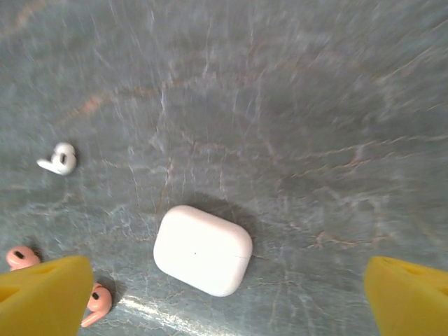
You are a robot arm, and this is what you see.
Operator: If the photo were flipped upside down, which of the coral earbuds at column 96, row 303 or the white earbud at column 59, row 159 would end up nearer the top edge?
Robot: The coral earbuds.
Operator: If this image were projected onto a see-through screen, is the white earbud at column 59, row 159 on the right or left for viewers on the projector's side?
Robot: Left.
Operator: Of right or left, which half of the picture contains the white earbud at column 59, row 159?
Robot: Left.
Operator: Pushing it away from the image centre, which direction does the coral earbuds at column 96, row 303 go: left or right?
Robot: Left.
